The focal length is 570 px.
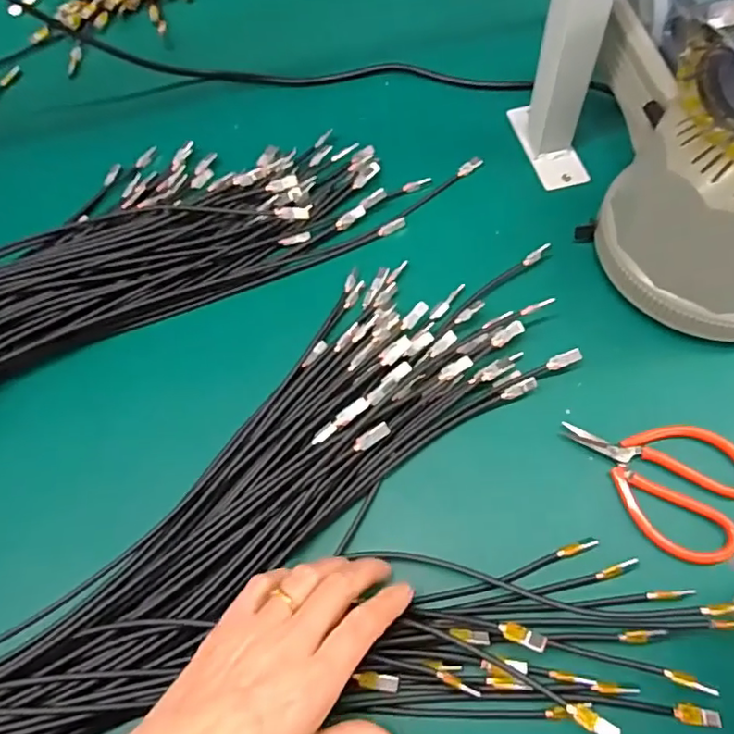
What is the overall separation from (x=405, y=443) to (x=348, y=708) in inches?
5.77

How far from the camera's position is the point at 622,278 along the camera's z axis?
0.392 metres

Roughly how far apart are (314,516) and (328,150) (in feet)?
1.001

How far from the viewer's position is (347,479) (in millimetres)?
360

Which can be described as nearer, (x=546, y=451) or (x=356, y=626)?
(x=356, y=626)

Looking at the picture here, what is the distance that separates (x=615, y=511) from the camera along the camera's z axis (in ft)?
1.127

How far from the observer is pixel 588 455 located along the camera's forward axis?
360 mm

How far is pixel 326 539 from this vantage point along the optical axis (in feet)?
1.158

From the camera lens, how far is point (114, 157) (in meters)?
0.530

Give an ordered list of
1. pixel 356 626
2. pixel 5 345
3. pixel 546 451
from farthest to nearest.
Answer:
pixel 5 345 → pixel 546 451 → pixel 356 626

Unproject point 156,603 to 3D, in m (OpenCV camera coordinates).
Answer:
(-0.113, 0.129, 0.331)

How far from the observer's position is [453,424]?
377 millimetres

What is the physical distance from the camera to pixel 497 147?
1.589ft

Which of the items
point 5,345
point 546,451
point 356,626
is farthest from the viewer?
point 5,345

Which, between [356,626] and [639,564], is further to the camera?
[639,564]

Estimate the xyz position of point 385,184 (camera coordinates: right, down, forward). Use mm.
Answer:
(18, -152, 473)

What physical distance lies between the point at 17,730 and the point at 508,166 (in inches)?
19.08

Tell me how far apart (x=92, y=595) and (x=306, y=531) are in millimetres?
120

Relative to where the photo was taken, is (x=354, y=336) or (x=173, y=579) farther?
(x=354, y=336)

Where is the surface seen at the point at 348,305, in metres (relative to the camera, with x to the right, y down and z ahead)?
(-0.011, -0.046, 0.426)

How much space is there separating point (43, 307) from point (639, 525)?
16.86 inches

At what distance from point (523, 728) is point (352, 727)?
9.6 centimetres

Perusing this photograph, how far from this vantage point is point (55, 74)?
59.5 centimetres
